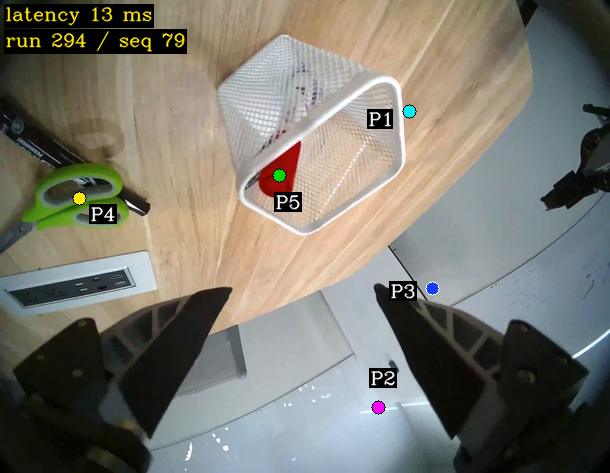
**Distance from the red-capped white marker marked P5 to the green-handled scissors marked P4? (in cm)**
16.8

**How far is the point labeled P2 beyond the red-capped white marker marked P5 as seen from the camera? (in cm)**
225.4

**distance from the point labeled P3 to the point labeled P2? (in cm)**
155.1

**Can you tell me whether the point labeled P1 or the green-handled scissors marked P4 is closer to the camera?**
green-handled scissors marked P4

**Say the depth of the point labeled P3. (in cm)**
203.7

